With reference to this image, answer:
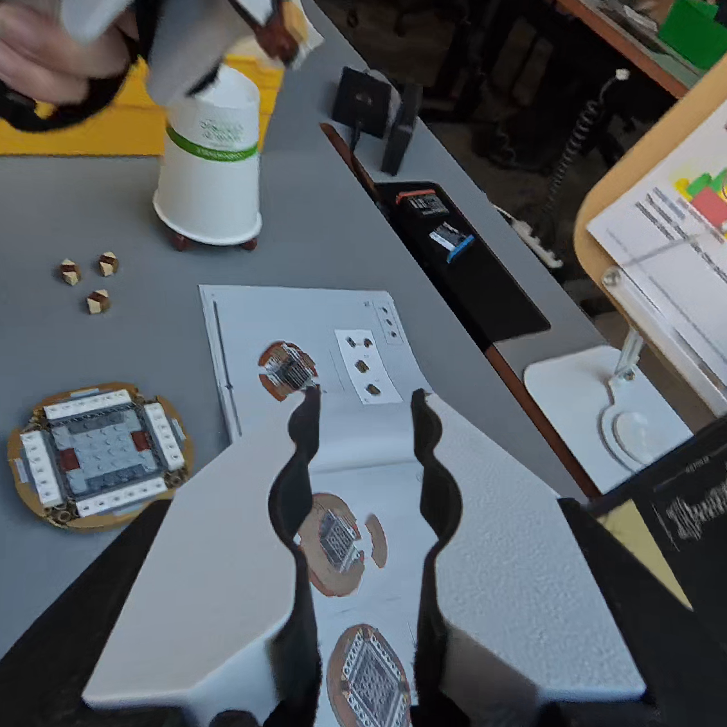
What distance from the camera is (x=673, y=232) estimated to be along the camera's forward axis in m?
0.382

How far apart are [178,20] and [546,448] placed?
394mm

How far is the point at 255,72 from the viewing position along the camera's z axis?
529 mm

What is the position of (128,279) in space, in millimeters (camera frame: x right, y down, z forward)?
(-189, -60, 440)

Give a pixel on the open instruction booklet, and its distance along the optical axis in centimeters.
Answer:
(292,316), 46.8 centimeters

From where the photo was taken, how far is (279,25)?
0.163 meters

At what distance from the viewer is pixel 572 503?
0.293ft

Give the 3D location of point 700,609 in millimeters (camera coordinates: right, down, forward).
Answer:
(174, 128, 245)

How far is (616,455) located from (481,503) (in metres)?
0.442

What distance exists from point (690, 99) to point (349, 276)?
0.296m

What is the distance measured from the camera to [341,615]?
308 mm

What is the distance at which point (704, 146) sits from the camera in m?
0.379

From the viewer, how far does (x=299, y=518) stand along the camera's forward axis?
106 mm

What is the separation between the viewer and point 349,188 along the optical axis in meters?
0.627
